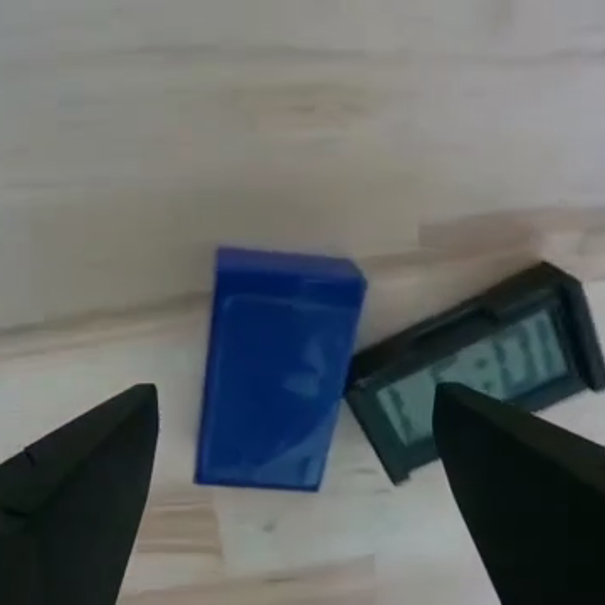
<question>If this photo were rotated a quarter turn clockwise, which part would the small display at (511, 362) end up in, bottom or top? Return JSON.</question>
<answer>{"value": "bottom"}</answer>
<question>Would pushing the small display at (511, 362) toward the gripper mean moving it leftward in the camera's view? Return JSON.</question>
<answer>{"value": "yes"}</answer>
